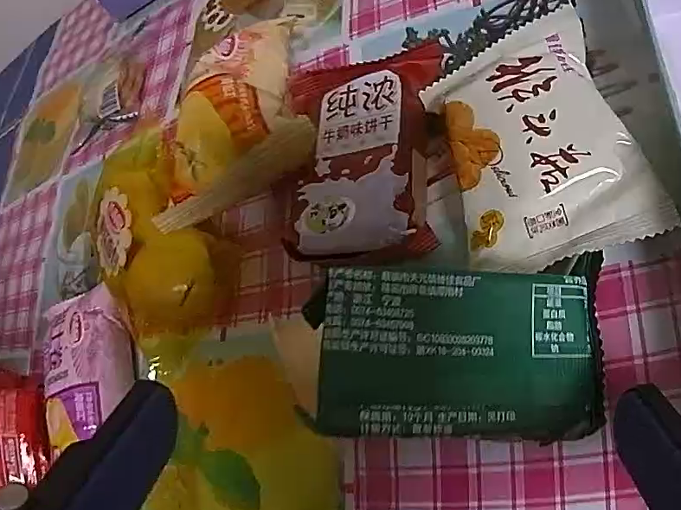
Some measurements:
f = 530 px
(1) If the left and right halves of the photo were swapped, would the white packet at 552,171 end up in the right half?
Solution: no
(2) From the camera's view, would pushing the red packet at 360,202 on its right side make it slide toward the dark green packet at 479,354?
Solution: no
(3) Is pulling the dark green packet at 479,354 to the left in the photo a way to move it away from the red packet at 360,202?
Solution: no
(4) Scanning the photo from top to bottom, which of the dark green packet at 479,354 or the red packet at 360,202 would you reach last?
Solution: the dark green packet
